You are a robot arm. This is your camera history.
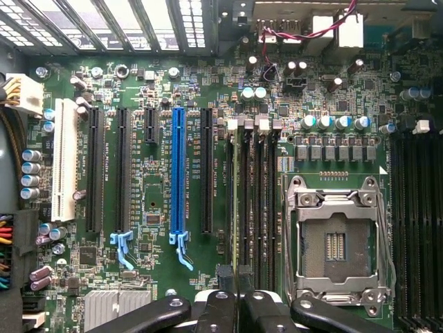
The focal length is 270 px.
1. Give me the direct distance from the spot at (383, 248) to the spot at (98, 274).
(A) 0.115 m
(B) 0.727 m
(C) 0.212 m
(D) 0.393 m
C
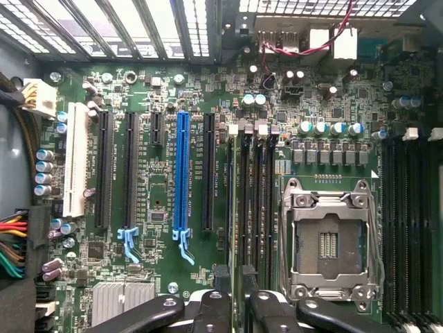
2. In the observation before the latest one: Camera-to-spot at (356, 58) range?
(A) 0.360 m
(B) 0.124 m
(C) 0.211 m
C
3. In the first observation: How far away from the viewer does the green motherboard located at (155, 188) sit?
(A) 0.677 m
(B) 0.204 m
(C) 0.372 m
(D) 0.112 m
B
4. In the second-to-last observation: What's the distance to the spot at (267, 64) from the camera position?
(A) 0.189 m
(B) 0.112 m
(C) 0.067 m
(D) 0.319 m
A
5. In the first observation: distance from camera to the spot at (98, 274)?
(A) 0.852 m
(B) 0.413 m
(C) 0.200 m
C
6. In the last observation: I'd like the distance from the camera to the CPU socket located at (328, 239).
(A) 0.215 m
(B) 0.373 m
A
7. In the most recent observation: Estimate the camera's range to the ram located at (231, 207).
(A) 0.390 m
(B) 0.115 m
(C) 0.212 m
C
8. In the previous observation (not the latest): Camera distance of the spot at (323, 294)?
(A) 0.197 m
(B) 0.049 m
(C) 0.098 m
A
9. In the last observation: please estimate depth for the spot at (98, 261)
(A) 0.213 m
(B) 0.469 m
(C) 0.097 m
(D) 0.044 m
A
